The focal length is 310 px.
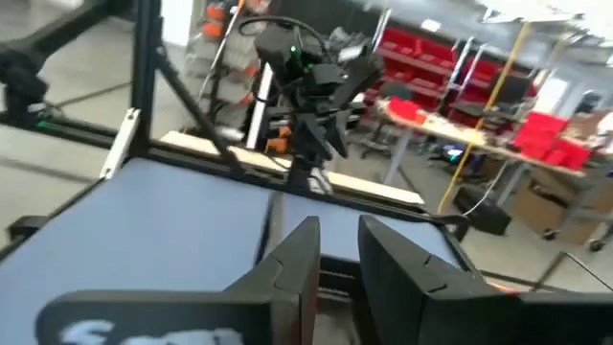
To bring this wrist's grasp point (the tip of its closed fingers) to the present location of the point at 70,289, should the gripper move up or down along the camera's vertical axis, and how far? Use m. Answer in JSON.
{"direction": "down", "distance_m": 0.116}

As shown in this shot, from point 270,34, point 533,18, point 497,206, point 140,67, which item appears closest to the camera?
point 270,34

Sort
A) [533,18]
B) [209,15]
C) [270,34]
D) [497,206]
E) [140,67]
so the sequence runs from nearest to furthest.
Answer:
[270,34] → [140,67] → [209,15] → [497,206] → [533,18]

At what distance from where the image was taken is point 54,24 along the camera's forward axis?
65.4 centimetres

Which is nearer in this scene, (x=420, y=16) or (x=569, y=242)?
(x=569, y=242)

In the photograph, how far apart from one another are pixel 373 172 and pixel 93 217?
10.026ft

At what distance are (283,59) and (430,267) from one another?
454 mm

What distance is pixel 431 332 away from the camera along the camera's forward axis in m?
0.056

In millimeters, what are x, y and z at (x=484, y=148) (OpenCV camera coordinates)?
(1460, -219, 2549)

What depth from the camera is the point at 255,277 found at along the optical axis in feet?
0.206

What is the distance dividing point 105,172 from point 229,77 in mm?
2276

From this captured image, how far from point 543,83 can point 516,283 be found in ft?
11.017

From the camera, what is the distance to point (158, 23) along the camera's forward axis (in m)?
0.560

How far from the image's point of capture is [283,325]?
40 millimetres

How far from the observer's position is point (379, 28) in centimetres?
410.8

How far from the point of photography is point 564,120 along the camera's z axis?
2453mm

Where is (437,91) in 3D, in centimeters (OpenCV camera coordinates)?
(179.2, -115.1, 427.3)

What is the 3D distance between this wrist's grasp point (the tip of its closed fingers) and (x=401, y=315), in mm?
44

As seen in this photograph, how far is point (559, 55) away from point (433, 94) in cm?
177.6

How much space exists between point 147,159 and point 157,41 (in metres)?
0.249

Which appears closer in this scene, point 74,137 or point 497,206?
point 74,137

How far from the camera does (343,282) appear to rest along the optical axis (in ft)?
1.252

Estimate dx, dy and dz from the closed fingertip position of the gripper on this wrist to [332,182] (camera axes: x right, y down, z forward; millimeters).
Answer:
(53, 2, 694)

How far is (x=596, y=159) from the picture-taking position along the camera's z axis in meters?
2.843

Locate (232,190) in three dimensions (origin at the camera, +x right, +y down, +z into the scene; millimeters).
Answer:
(-162, 34, 663)

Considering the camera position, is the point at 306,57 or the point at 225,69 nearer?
the point at 306,57

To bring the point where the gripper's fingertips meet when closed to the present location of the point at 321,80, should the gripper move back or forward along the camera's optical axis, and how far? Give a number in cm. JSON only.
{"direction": "forward", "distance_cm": 35.1}
